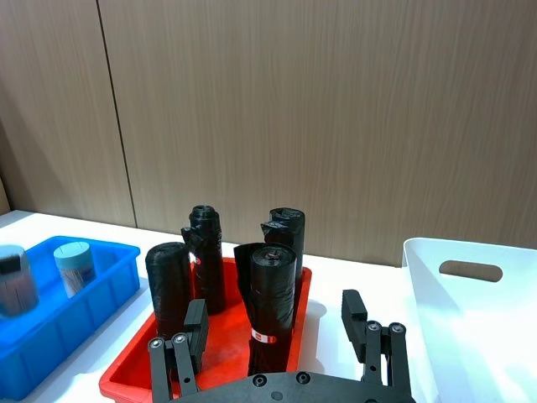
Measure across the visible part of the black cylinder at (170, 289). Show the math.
Actual size ~ 4.0 cm
Edges: (151, 292), (190, 288)
Apparent size = sqrt((190 - 151)**2 + (292 - 288)**2) = 39 px
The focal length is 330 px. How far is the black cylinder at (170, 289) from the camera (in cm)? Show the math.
Depth = focal length * actual size / apparent size = 330 * 4.0 / 39 = 33.8 cm
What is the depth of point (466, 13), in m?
0.444
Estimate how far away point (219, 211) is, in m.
0.683
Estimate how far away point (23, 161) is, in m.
0.800
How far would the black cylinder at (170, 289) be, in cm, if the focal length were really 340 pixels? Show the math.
Depth = focal length * actual size / apparent size = 340 * 4.0 / 39 = 34.9 cm
